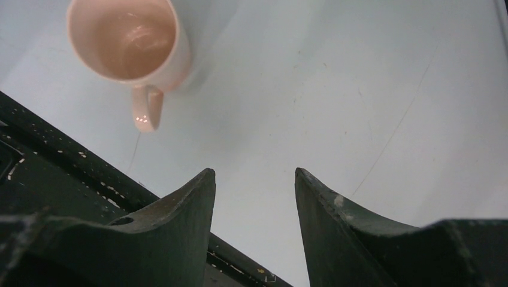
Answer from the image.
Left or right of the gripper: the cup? Left.
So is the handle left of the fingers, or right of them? Left.
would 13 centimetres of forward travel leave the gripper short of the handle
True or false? False.
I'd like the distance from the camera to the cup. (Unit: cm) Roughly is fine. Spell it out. Twenty-eight centimetres.
